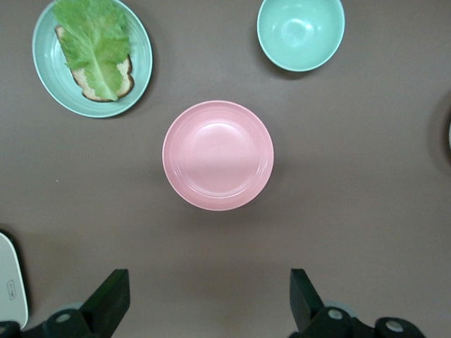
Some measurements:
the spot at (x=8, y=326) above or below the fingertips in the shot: below
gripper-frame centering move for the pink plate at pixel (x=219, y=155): left 6 millimeters, up 62 millimeters
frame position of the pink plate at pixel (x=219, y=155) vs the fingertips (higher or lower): higher
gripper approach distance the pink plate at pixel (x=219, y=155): 350 millimeters
